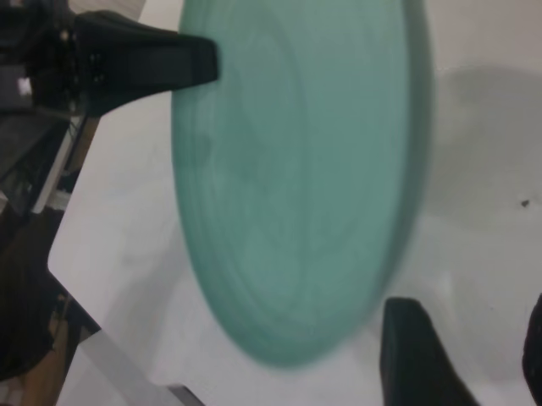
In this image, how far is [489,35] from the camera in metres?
0.374

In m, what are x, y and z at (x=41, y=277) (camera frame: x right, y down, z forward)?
(-0.565, 0.178, 1.307)

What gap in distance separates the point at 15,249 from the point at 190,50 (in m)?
1.147

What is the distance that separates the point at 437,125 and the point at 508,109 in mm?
51

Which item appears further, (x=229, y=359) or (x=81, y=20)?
(x=229, y=359)

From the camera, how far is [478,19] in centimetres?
38.5

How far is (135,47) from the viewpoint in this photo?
27.8 centimetres

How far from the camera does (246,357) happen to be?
17.90 inches

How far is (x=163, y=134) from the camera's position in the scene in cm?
70.3

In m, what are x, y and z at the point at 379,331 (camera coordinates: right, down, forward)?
(0.080, 0.088, 0.365)

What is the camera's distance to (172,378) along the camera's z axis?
20.66 inches

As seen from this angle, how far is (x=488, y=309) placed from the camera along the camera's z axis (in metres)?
0.315

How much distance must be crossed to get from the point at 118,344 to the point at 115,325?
2.9cm

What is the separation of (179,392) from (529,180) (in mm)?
369

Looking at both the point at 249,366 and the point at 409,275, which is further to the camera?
the point at 249,366

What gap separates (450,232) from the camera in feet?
1.146

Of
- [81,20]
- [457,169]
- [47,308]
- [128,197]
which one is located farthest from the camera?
[47,308]

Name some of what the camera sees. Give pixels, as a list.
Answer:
- green plate [296, 178]
